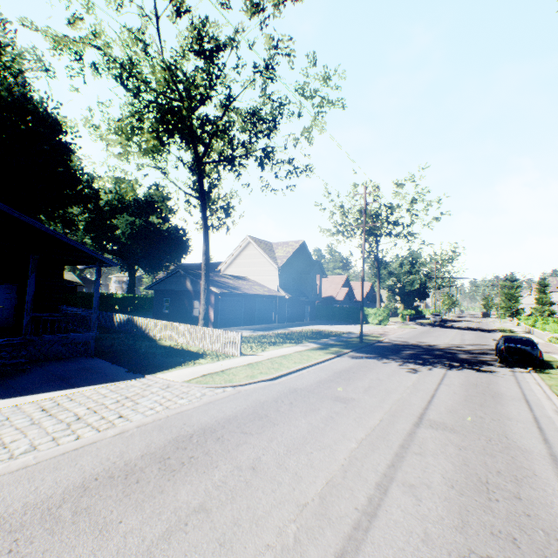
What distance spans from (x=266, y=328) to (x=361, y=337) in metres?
10.9

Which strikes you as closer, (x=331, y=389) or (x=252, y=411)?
(x=252, y=411)

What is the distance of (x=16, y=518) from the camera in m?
3.87

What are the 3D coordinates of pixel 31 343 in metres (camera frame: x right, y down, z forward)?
(-10.34, 2.72, 11.67)

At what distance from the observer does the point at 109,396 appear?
8.35m

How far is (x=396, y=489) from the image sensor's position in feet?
15.9

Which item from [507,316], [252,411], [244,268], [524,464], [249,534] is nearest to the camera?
[249,534]

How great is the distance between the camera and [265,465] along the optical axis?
17.6 ft

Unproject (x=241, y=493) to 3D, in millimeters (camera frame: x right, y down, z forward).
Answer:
(-620, 3512, 4559)

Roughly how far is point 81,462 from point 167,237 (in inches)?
2344

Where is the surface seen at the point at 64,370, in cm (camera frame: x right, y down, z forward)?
(-830, 357, 1082)

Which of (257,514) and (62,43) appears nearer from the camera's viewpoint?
(257,514)

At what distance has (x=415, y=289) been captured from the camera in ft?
188

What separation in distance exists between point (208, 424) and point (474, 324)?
57004 millimetres

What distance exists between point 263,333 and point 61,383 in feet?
53.6

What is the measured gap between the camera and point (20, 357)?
1073 cm

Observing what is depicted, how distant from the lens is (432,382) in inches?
461

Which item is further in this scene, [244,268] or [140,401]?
[244,268]

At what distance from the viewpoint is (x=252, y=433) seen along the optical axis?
6562 millimetres

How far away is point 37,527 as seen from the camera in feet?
12.3

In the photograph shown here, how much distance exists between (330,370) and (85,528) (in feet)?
34.5

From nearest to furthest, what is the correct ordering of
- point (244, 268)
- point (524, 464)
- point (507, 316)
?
point (524, 464)
point (244, 268)
point (507, 316)

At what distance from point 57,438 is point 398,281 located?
6093 centimetres
